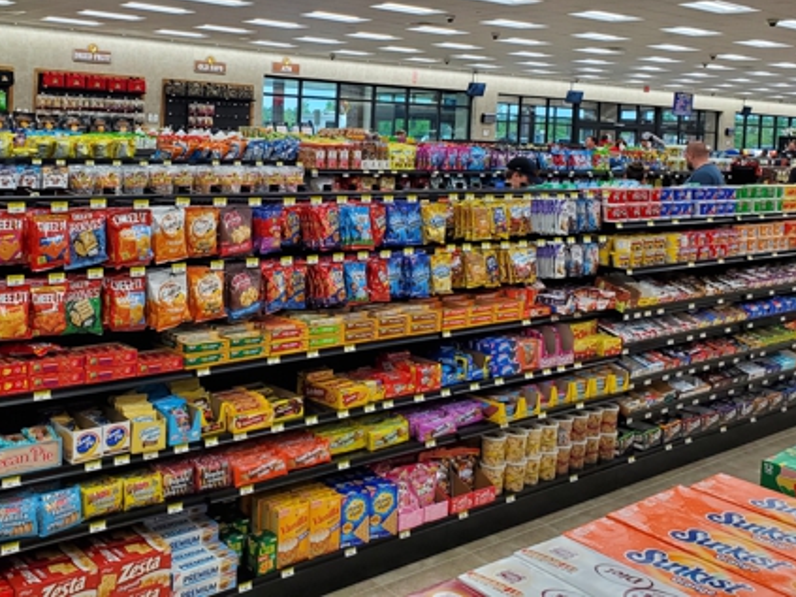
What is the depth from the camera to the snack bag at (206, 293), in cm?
404.7
